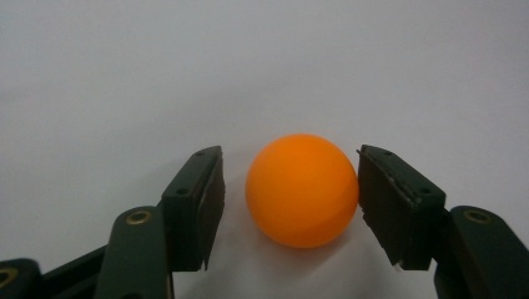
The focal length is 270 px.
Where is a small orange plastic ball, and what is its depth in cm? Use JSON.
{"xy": [302, 189], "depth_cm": 8.3}
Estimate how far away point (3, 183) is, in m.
0.11
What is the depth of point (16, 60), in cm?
14.6
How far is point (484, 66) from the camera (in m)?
0.18
